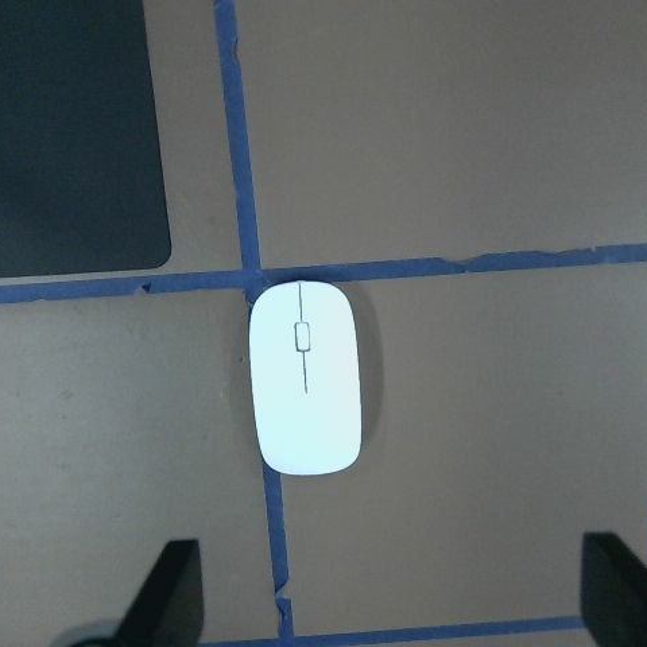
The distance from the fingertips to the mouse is 8 inches.
